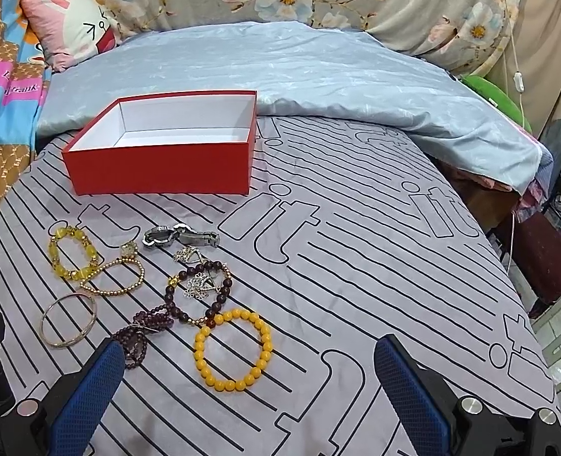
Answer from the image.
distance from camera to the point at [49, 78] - 64.5 centimeters
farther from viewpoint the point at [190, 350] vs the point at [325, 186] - The point at [325, 186]
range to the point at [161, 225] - 31.0 centimeters
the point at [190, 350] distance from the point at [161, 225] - 14.5 centimeters
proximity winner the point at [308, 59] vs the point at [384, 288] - The point at [384, 288]
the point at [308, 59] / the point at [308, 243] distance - 64.0 centimeters
